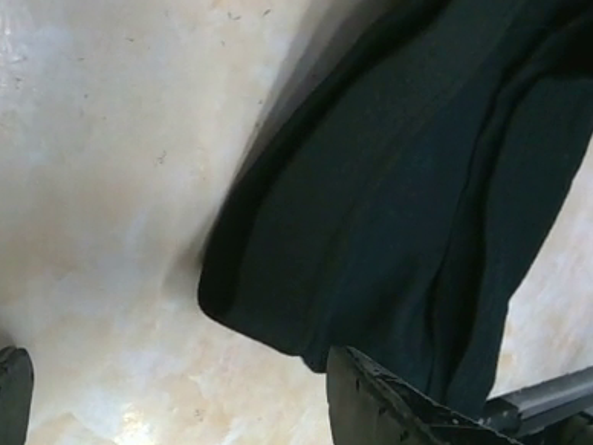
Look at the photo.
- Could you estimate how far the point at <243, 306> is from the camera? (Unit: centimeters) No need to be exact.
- Around 17cm
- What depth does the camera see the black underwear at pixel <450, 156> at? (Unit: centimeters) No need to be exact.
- Around 24cm
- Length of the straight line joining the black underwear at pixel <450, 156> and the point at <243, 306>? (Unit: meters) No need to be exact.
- Around 0.10m
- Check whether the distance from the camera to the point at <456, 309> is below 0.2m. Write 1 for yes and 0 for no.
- 0
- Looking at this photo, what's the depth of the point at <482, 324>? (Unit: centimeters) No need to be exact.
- Around 27cm
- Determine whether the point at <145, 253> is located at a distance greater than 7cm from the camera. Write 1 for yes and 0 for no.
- 1
